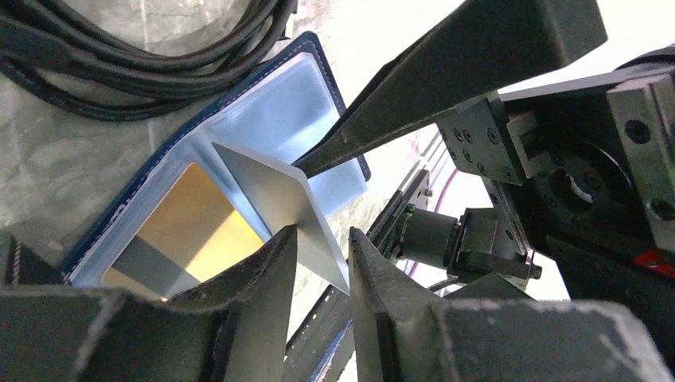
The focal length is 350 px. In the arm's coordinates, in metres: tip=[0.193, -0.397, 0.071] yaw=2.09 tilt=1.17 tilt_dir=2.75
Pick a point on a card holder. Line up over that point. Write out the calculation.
Card holder: at (278, 119)
Going straight down, the gripper lands at: (260, 219)
Gap right in the image ≈ 0.017 m
Gap up in the image ≈ 0.047 m
Image right, in the arm's axes = (cos(yaw), sin(yaw)) = (cos(2.09), sin(2.09)) = (-0.496, 0.868)
Image up, in the arm's axes = (-sin(yaw), cos(yaw)) = (-0.868, -0.496)
Move = gap right * image right + gap up * image up = 0.017 * (-0.496, 0.868) + 0.047 * (-0.868, -0.496) = (-0.049, -0.009) m
Goal = tip + move = (0.193, -0.397) + (-0.049, -0.009) = (0.144, -0.406) m
Distance to move = sqrt((-0.049)^2 + (-0.009)^2) = 0.050 m
Lined up to begin with (within 0.02 m)? 0.050 >= 0.02, so no
